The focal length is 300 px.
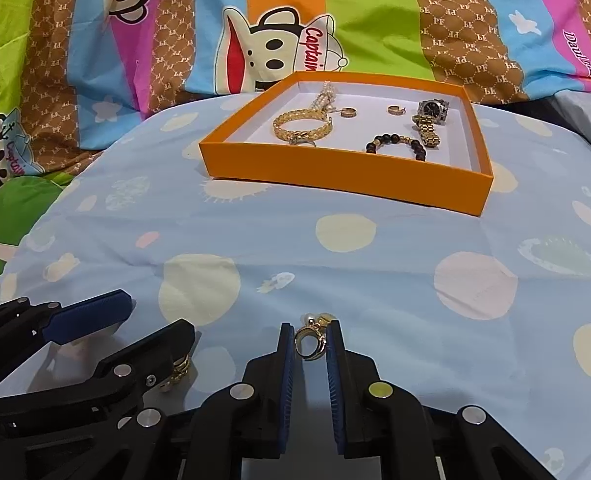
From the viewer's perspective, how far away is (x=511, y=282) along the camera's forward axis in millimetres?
133

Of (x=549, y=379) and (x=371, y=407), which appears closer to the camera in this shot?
(x=371, y=407)

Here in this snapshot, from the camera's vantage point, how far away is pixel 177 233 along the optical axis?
200mm

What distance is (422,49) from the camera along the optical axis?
0.372 meters

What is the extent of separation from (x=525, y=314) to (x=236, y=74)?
497mm

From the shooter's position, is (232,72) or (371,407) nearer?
(371,407)

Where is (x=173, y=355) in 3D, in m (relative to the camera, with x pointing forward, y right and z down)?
(0.122, -0.056, 0.051)

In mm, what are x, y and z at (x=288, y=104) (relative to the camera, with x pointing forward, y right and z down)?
(331, -9, -159)

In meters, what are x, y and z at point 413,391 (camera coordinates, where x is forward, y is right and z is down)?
(0.107, 0.048, 0.062)

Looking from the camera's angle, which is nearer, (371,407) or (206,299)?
(371,407)

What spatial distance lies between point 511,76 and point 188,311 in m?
0.474

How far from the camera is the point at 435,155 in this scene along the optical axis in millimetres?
226

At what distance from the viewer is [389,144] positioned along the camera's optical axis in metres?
0.245

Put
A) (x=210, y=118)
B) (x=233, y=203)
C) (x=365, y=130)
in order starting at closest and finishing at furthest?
(x=233, y=203)
(x=365, y=130)
(x=210, y=118)

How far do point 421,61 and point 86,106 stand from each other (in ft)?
2.036

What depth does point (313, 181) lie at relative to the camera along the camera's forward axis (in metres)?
0.205

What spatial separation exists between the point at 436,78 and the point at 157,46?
52.6 cm

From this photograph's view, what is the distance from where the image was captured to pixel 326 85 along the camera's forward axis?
32.6cm

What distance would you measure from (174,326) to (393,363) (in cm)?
9.7

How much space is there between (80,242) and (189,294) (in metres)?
0.145

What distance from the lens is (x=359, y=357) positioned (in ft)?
0.309

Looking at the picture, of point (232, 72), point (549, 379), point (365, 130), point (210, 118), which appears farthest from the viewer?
point (232, 72)

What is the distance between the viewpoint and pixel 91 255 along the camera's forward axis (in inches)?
7.95
